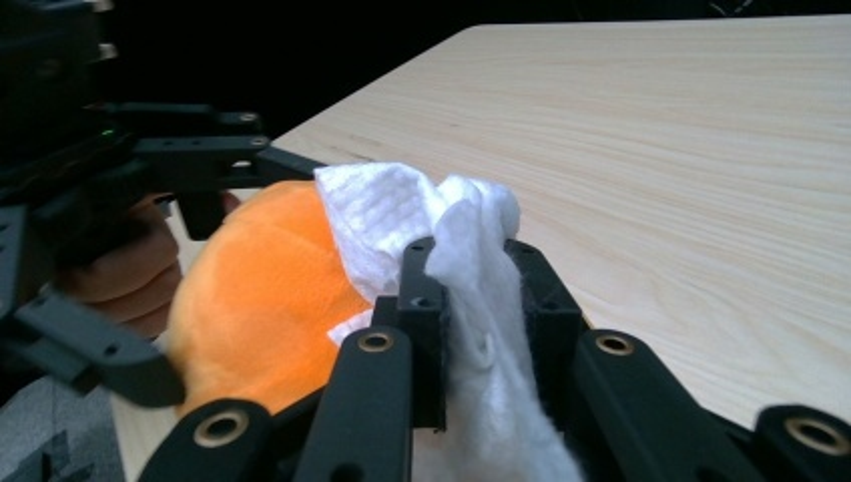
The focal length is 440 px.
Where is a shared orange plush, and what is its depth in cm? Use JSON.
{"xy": [267, 294], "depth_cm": 10.1}
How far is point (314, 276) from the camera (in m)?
0.106
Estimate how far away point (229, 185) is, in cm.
17.3
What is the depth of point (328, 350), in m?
0.098
